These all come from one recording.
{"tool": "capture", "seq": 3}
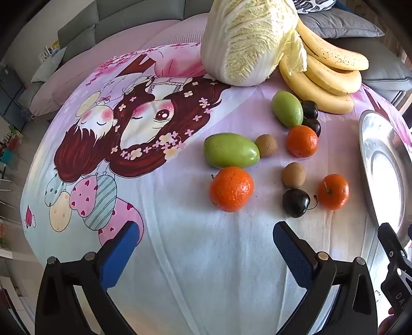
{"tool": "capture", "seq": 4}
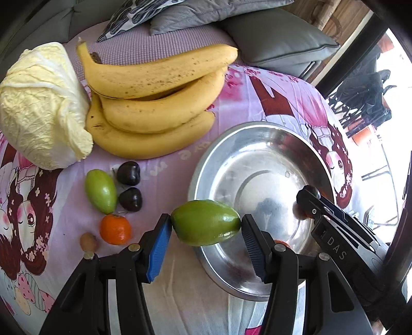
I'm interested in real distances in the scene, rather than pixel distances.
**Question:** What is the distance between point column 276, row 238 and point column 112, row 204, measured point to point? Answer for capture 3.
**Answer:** 0.174m

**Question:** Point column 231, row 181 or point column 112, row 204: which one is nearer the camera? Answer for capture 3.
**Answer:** point column 231, row 181

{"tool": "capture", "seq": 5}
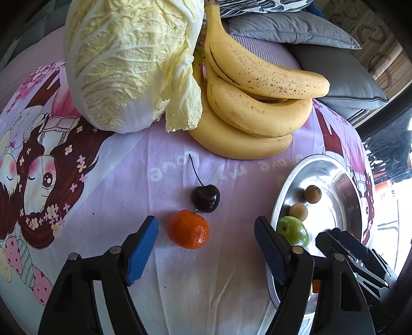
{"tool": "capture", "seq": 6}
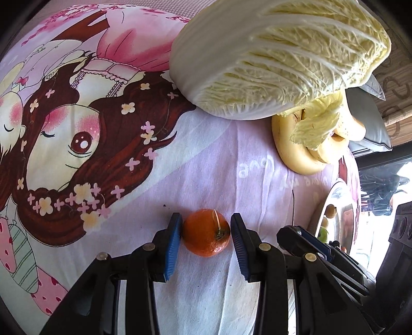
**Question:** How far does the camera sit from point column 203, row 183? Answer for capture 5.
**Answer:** 0.168m

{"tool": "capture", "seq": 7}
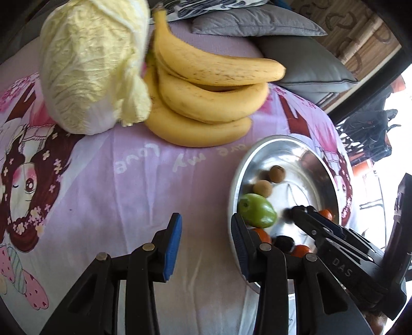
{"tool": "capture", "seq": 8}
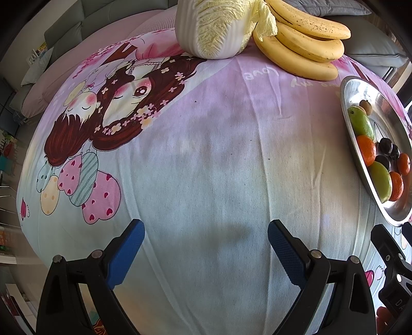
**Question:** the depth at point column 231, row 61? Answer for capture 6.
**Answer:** 0.072m

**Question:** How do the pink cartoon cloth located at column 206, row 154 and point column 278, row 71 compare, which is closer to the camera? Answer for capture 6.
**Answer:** point column 278, row 71

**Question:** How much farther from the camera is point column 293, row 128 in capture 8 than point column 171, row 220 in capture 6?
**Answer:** 0.039m

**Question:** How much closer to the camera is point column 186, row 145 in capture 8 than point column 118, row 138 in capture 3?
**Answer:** 0.045m

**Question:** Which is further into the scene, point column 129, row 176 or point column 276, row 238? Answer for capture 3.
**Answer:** point column 129, row 176

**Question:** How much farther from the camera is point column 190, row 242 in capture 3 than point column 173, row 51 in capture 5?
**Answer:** 0.070m

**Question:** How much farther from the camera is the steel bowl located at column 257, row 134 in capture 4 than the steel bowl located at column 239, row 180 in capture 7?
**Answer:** 0.042m

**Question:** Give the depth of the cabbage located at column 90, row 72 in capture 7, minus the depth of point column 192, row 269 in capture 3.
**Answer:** -0.063m

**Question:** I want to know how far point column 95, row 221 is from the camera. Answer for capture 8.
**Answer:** 0.143m

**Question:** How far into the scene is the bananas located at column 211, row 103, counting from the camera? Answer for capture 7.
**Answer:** 0.155m

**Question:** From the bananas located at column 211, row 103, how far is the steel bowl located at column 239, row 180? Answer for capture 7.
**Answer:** 0.088m

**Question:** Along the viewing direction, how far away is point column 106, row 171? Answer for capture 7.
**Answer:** 0.154m

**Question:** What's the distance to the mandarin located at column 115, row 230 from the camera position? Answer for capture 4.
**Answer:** 0.136m

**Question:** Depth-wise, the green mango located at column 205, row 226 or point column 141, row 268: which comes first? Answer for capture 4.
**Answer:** point column 141, row 268

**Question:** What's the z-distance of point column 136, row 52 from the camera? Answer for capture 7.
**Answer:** 0.086m

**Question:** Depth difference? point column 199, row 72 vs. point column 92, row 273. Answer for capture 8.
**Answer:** 0.137m

